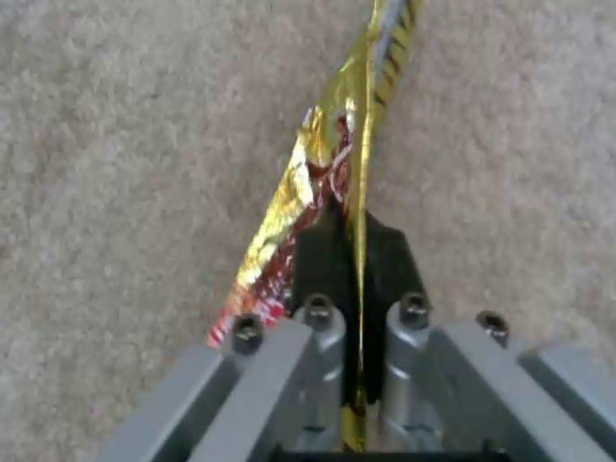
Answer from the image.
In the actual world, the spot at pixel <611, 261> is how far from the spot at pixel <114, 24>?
0.21 metres
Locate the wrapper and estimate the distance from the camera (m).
<341, 156>, 0.13 metres
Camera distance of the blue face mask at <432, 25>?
no blue face mask visible
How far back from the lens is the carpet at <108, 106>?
0.14 metres
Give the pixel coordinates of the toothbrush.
not in view
